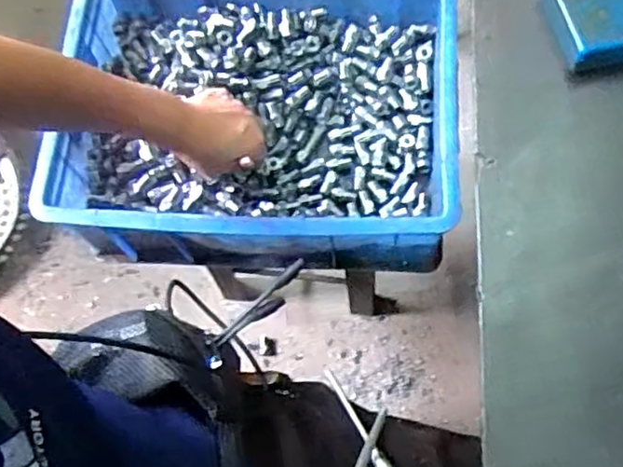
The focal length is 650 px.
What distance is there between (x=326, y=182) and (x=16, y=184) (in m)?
0.69

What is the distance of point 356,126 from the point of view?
29.92 inches

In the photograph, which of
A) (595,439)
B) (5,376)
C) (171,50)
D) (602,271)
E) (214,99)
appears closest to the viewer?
(5,376)

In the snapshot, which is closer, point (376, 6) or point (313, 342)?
point (376, 6)

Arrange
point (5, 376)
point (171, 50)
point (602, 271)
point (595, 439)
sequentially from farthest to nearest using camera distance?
1. point (171, 50)
2. point (602, 271)
3. point (595, 439)
4. point (5, 376)

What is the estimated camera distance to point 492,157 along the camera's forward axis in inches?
20.19

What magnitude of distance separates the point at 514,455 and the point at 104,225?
1.337ft

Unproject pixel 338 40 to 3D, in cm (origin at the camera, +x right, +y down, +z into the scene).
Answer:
(3.1, -21.8, 73.8)

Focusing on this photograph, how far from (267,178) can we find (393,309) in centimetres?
43.7

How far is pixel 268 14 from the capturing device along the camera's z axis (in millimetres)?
720

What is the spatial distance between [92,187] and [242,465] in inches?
13.18

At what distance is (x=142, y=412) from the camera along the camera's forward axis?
538 millimetres

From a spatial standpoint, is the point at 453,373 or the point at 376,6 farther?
the point at 453,373

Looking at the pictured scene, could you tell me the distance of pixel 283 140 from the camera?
0.74m

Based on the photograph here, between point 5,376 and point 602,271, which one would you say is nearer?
point 5,376

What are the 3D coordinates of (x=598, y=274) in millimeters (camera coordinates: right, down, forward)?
(212, 30, 467)

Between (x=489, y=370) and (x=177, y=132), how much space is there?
1.057ft

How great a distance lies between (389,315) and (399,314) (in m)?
0.02

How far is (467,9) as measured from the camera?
64.1 cm

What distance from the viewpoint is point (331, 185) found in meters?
0.74

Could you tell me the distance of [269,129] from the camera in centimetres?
73.2

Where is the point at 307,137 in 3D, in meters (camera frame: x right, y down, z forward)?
(-0.004, -0.111, 0.754)

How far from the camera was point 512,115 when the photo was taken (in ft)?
1.70
